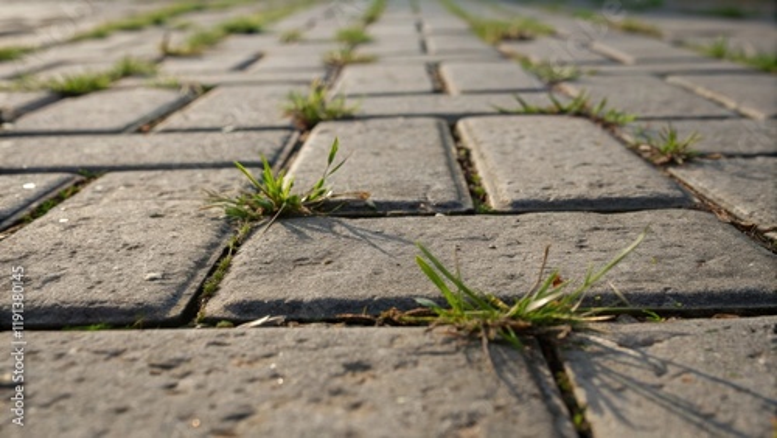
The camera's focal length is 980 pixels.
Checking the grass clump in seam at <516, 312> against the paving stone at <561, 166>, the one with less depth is the grass clump in seam.
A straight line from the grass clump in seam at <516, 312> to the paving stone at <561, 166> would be 17 centimetres long.
